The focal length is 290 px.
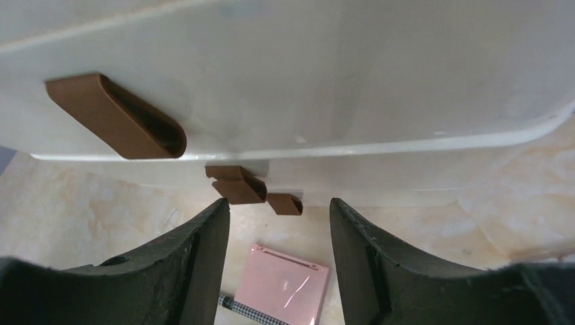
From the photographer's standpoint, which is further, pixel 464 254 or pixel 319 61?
pixel 464 254

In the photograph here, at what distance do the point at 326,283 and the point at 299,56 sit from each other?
0.22 m

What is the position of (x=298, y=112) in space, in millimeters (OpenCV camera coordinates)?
(3, -16, 88)

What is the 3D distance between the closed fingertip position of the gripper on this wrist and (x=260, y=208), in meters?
0.14

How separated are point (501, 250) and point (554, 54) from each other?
0.20 metres

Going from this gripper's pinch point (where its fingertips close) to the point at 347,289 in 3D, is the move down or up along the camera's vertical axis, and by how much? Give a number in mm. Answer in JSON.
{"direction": "down", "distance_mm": 26}

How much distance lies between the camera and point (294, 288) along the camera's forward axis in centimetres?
24.9

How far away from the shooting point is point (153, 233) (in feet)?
1.02

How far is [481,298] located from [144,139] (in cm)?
8.9

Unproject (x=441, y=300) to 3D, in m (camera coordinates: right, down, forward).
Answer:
(0.026, 0.023, 0.049)

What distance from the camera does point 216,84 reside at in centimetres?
7.7

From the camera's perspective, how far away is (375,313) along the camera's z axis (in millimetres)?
77

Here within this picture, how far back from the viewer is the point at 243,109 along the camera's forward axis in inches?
3.45

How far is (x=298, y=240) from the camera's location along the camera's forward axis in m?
0.26

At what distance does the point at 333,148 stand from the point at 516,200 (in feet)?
0.62

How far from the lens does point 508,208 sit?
21.7 cm

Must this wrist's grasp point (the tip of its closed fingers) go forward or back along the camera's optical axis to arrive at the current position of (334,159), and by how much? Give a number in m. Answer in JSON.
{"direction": "back", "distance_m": 0.028}

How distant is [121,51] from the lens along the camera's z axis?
66 millimetres

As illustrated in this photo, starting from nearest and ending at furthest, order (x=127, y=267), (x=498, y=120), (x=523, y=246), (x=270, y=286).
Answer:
1. (x=127, y=267)
2. (x=498, y=120)
3. (x=523, y=246)
4. (x=270, y=286)

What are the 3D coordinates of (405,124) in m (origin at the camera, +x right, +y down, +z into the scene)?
(0.037, -0.013, 0.091)

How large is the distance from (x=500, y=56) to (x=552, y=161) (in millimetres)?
217

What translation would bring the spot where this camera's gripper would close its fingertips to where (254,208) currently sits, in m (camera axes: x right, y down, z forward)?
(-0.028, 0.022, 0.133)

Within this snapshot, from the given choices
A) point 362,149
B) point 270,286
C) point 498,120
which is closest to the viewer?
point 498,120

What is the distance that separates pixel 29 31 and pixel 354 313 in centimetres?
11.6

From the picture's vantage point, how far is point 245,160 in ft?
0.42

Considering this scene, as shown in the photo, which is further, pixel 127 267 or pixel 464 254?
pixel 464 254
